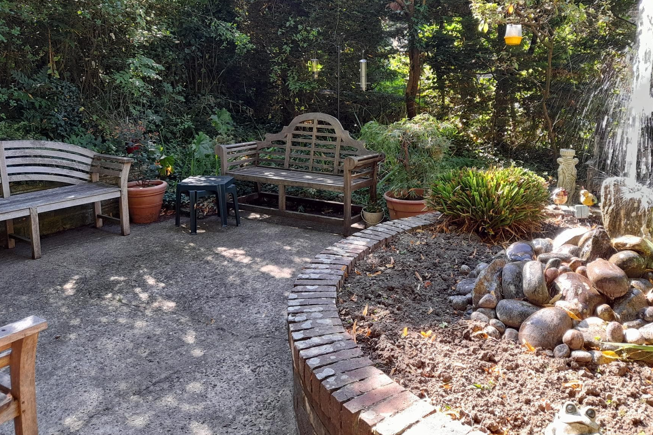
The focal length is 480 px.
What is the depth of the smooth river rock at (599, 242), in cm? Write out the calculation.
Edges: (579, 250), (615, 250)
Actual size: about 17.0 cm
Size in pixels = 615 - 579 = 36 px
Depth = focal length * actual size / size in pixels = 480 * 17.0 / 36 = 226.7 cm
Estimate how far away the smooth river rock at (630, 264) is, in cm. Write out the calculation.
Edges: (614, 253), (641, 275)
Actual size: about 15.8 cm
Size in pixels = sqrt((641 - 614)^2 + (275 - 253)^2) = 35 px
Depth = focal length * actual size / size in pixels = 480 * 15.8 / 35 = 216.7 cm
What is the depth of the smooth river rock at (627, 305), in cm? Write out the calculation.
Edges: (615, 317), (645, 295)
Actual size: about 15.5 cm
Size in pixels = sqrt((645 - 615)^2 + (317 - 295)^2) = 37 px
Depth = focal length * actual size / size in pixels = 480 * 15.5 / 37 = 201.1 cm
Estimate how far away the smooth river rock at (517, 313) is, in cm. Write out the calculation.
Edges: (495, 309), (539, 309)
Actual size: about 18.9 cm
Size in pixels = 539 - 495 = 44 px
Depth = focal length * actual size / size in pixels = 480 * 18.9 / 44 = 206.2 cm
